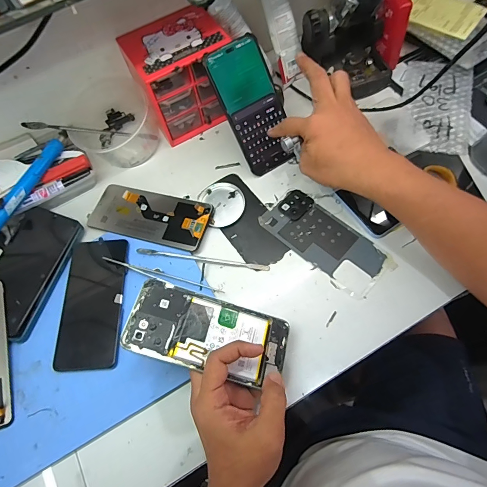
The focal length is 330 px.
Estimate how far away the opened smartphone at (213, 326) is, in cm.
34.0
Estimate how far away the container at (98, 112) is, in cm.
49.7
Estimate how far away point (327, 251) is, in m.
0.43
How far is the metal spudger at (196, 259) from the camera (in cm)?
42.5
